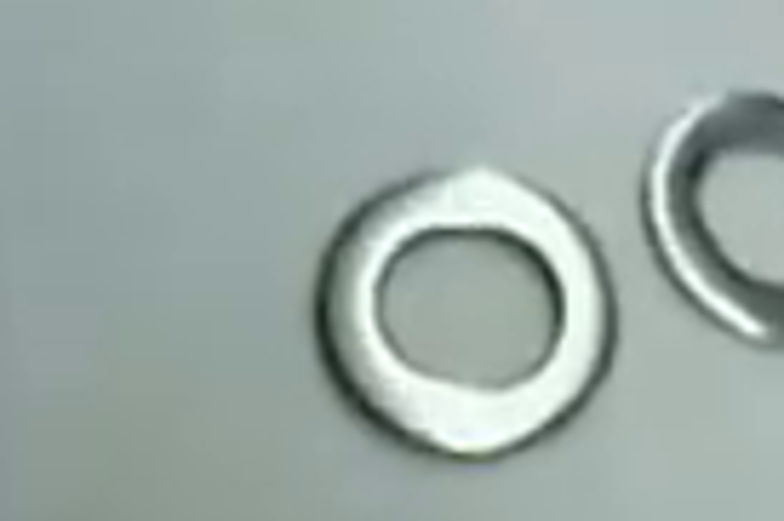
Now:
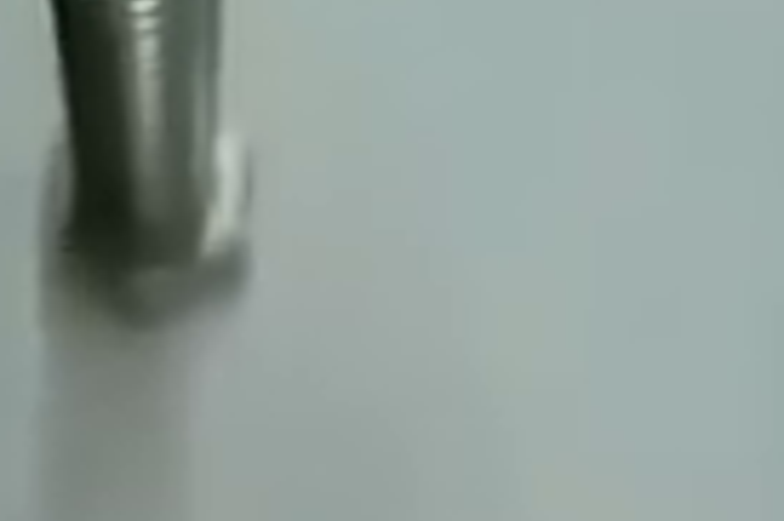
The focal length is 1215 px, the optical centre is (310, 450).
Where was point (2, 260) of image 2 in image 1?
out of view
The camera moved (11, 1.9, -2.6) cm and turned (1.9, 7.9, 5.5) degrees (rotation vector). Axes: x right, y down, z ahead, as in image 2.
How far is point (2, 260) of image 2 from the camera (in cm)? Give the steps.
Same point in image 1: out of view, so can't triangulate
Depth ≈ 17.4 cm
